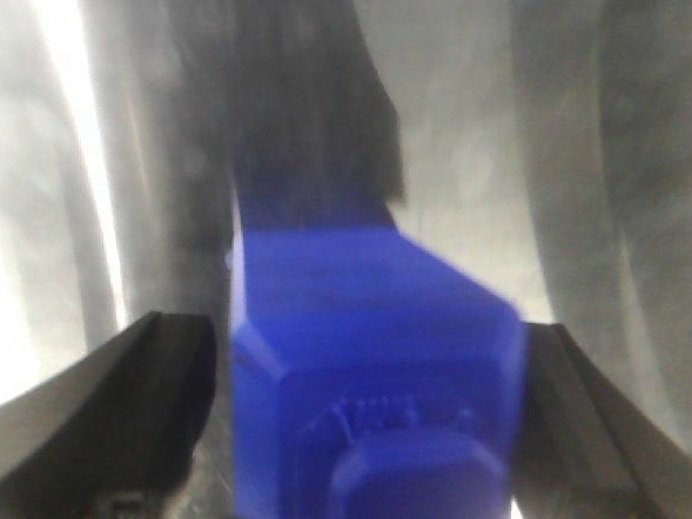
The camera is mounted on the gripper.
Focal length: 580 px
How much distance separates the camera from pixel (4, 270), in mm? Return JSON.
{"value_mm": 129}
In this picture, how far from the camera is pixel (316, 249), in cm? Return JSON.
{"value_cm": 12.2}
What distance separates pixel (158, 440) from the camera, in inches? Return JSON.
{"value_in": 3.1}
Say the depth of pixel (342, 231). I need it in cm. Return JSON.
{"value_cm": 13.7}
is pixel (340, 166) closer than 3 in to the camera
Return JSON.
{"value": false}
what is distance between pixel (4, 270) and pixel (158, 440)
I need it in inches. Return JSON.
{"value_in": 3.0}
